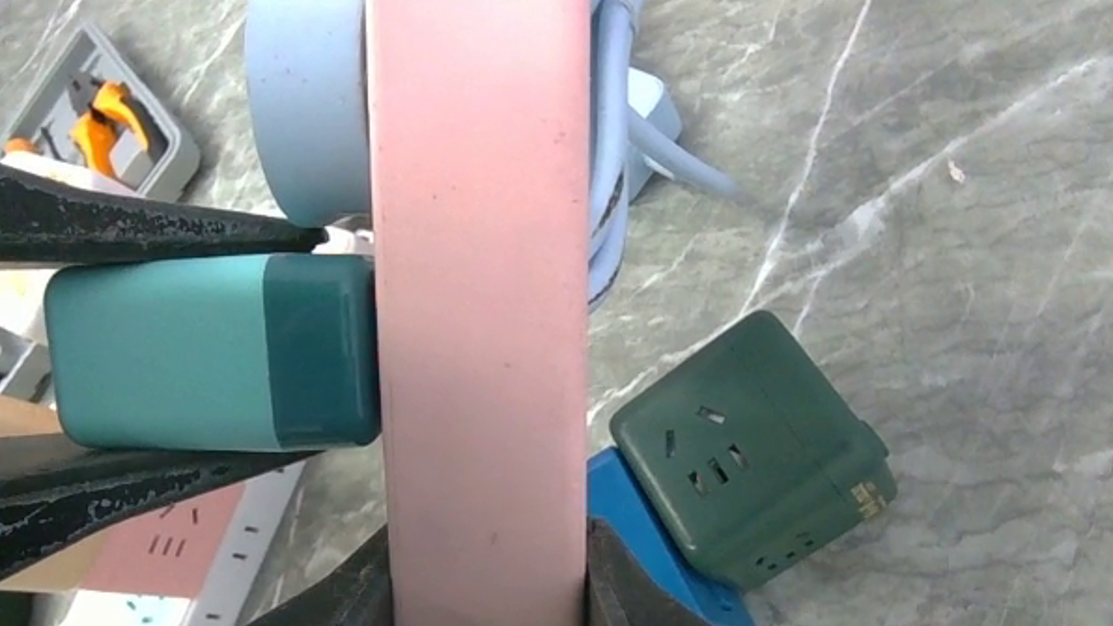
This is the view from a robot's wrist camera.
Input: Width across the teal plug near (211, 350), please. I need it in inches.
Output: About 1.0 inches across.
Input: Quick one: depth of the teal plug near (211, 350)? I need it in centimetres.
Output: Roughly 10.7 centimetres from the viewpoint.
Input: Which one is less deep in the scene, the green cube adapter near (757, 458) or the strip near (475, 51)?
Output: The strip, by the look of it.
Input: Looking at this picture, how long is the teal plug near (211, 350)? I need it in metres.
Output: Around 0.045 metres long.
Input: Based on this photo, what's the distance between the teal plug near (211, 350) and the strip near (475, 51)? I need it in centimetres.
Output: They're about 5.1 centimetres apart.
